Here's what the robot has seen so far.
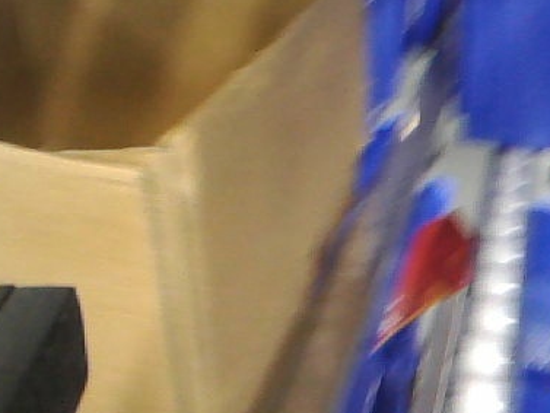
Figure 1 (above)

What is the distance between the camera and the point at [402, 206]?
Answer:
57.2 cm
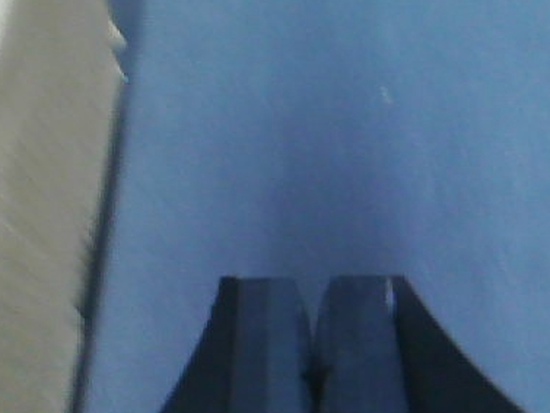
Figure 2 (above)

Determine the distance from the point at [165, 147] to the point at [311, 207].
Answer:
9.2 cm
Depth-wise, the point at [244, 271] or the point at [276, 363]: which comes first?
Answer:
the point at [276, 363]
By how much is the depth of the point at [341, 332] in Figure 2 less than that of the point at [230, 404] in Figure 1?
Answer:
24.9 cm
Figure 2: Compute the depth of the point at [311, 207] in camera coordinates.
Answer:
40.7 cm
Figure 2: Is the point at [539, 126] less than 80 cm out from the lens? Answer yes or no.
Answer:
yes
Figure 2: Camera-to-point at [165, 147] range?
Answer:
42.0 cm
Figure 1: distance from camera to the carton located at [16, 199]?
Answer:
26.6 cm
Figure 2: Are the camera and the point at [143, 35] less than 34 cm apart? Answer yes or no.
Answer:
no
